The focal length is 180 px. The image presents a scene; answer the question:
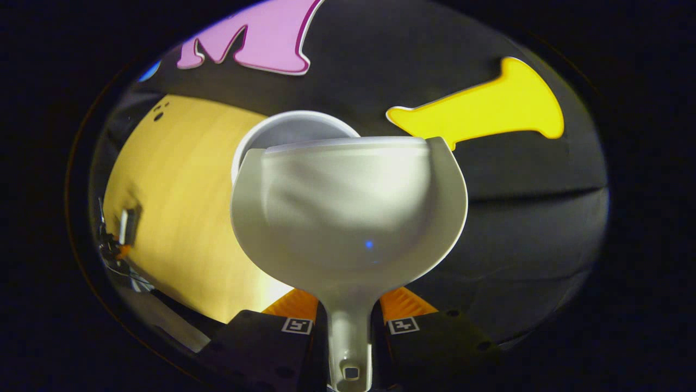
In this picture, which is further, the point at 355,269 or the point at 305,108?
the point at 305,108

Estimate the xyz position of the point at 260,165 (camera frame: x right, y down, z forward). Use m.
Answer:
(-0.099, -0.044, 0.174)

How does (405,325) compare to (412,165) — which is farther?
(412,165)

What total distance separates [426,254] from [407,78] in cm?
24.4

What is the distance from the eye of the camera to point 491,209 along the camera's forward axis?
0.409 meters

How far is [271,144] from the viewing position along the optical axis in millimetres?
275

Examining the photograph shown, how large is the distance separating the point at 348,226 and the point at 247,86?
1.442 feet

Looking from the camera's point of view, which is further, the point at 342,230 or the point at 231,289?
the point at 231,289

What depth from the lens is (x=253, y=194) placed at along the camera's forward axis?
162mm

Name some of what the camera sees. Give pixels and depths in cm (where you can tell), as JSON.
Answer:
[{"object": "desktop", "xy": [174, 201]}, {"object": "pale dustpan", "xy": [348, 207], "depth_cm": 16.8}, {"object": "garbage bin", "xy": [288, 128], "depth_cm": 27.3}]

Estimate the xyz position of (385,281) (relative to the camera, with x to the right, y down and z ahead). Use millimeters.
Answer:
(28, 70, 117)

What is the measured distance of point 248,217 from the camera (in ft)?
0.483

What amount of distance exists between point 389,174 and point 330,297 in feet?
0.446

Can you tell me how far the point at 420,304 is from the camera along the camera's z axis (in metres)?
0.085

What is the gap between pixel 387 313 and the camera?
0.266ft

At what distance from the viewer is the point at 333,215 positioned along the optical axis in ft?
0.547

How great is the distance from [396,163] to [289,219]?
12.7 centimetres

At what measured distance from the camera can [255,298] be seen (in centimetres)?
35.7
